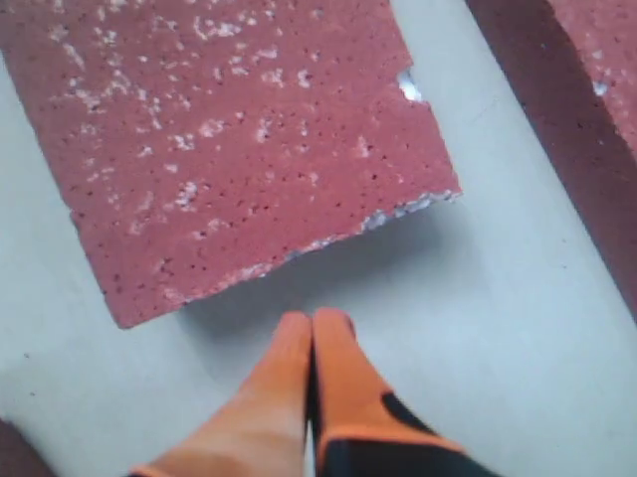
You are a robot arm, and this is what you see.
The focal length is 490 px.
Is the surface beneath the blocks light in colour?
Yes, it is pale.
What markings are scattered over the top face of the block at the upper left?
Pale speckles and small dark pits
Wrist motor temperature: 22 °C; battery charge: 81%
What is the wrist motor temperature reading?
The wrist motor temperature is 22 °C.
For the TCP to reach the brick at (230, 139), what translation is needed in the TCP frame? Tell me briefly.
I'd say 1.0 in to the left, 1.6 in up and 2.0 in forward.
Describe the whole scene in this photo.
Reddish blocks with rough, pitted surfaces rest on a pale, smooth surface. Orange gripper fingers reach in from the bottom edge, with their tips close together near the largest visible block.
